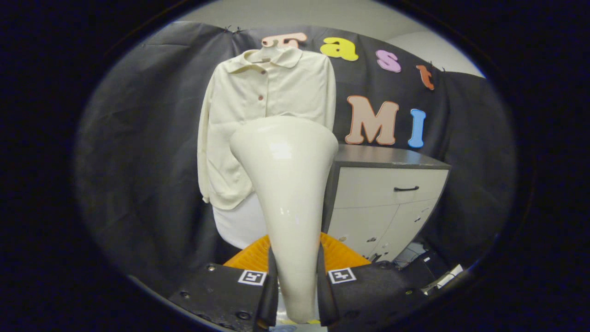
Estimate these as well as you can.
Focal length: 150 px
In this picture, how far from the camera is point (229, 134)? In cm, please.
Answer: 39.2 cm.
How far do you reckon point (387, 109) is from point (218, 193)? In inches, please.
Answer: 37.9 in.
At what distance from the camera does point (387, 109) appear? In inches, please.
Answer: 27.6 in.
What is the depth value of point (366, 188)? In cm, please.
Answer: 40.2 cm.
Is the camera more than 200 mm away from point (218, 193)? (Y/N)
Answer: Y.
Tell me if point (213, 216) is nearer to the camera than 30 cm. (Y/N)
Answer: N.
